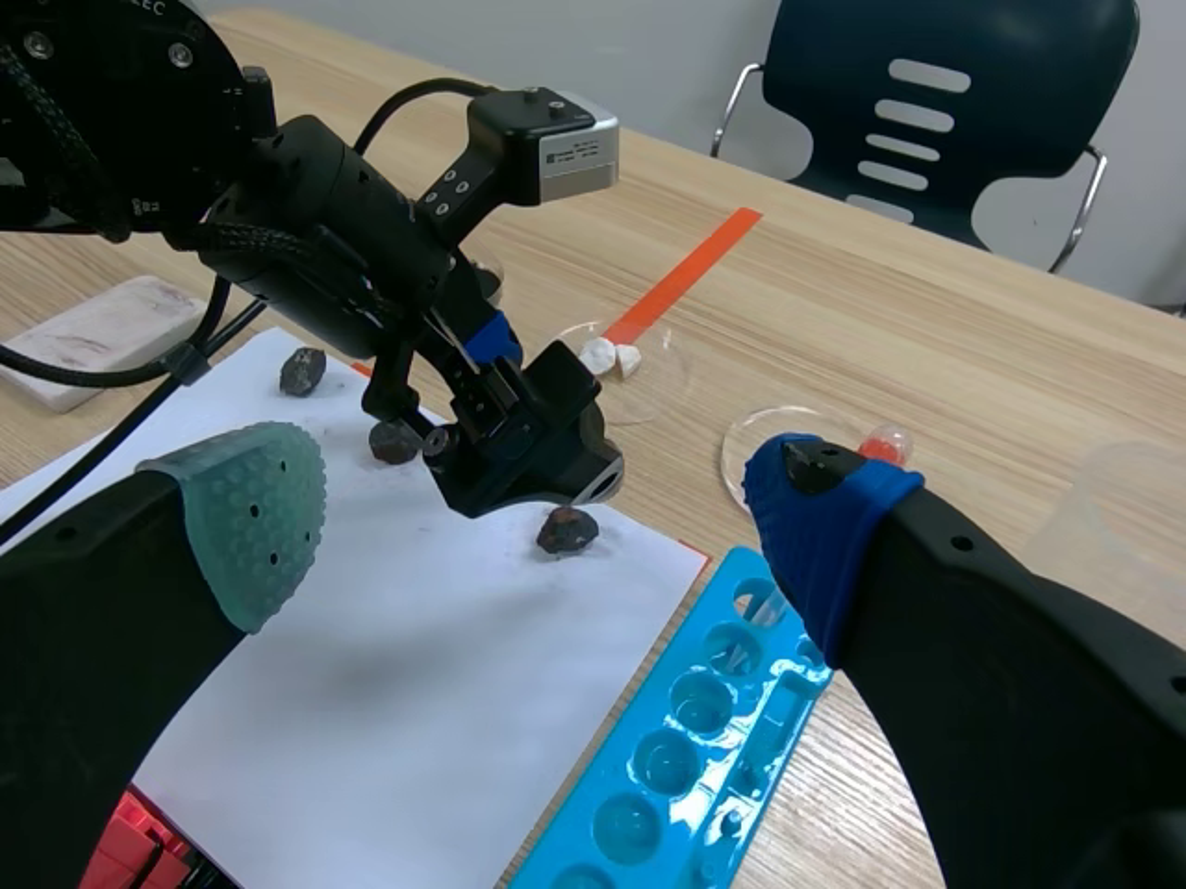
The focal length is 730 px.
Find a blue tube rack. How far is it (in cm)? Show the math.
Pixel: (714, 741)
Edges: (621, 713), (765, 808)
Size in pixels = √((765 − 621)² + (808 − 713)²) = 173 px
Physical size ≈ 6.2 cm
Depth = focal length × physical size / size in pixels = 730 × 6.2 / 173 = 26.2 cm
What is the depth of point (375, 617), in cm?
31.8
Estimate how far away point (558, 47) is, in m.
1.244
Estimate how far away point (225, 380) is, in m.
0.409
